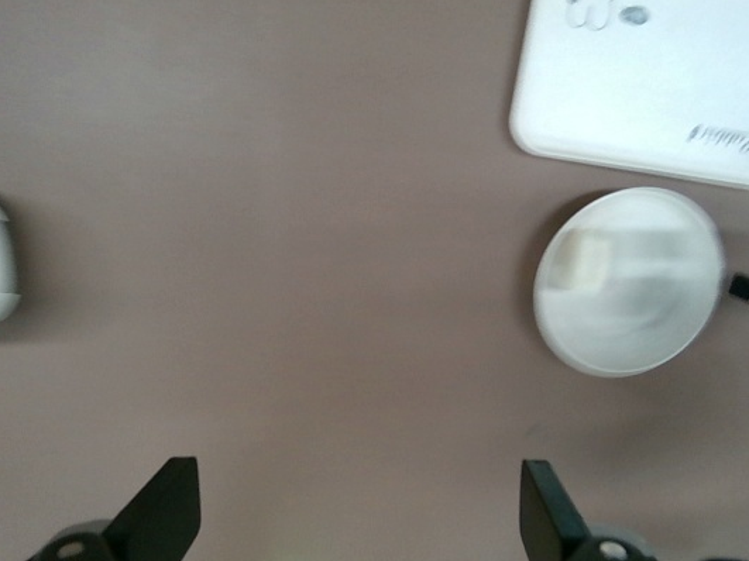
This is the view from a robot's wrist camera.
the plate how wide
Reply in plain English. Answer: The physical width of the plate comes out to 21.6 centimeters.
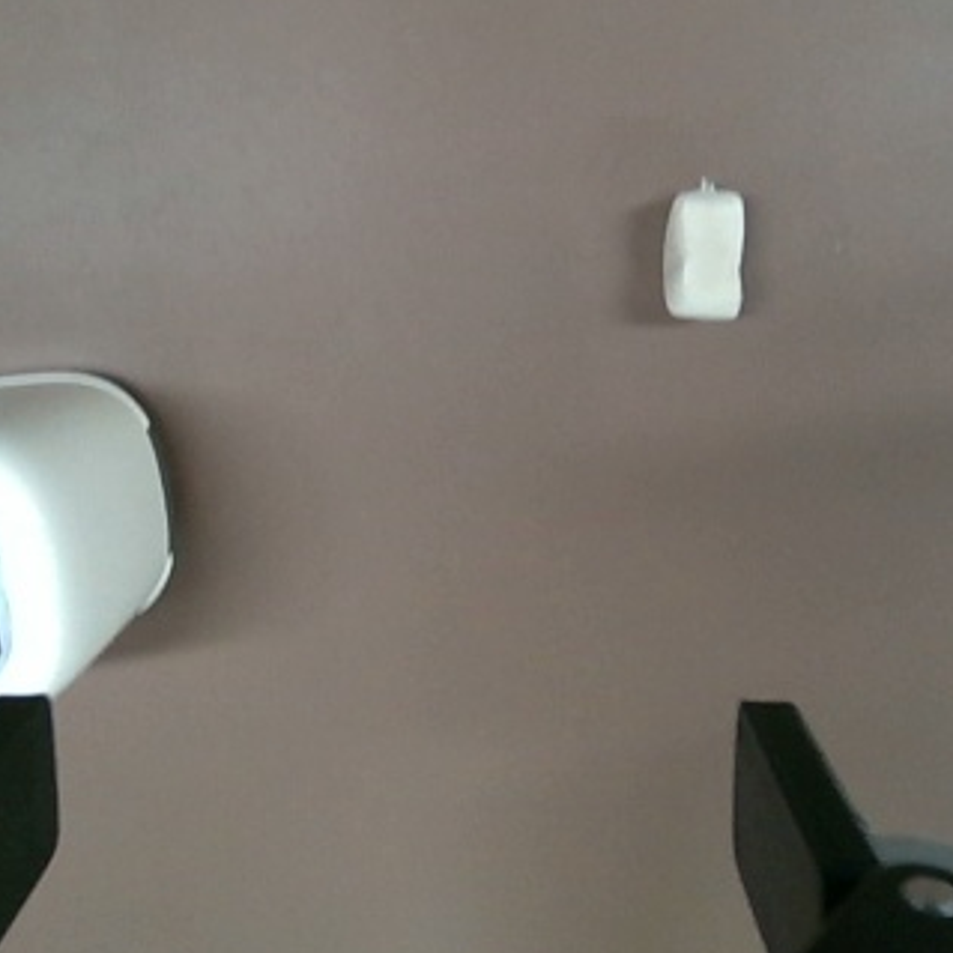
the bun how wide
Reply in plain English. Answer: The physical width of the bun comes out to 4.2 centimeters.
